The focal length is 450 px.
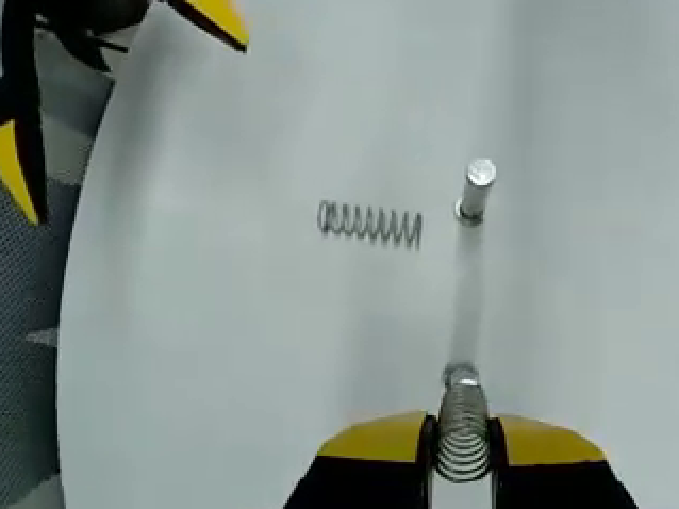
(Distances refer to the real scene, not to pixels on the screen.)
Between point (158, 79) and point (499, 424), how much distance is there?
0.971ft

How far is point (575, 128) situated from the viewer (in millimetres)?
218

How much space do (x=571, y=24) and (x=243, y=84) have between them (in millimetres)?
211

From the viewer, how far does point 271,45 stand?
0.27 m

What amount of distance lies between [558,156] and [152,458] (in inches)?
11.54

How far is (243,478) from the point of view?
224 mm

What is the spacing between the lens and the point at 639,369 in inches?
7.45

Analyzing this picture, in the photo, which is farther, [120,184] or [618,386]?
[120,184]

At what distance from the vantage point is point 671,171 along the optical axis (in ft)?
0.66

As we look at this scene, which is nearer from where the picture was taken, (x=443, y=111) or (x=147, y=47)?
(x=443, y=111)

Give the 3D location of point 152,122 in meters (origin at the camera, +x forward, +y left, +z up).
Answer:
(0.277, 0.130, 0.084)

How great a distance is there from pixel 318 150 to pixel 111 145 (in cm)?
15.5

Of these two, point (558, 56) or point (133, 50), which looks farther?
point (133, 50)

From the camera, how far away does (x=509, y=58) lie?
0.23 m

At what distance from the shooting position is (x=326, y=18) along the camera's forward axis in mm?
264

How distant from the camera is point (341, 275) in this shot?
23.1 cm

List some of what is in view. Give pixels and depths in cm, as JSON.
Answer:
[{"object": "spring", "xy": [465, 444], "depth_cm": 10.6}]

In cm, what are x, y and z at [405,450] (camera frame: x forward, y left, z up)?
(9.2, -1.2, -4.3)
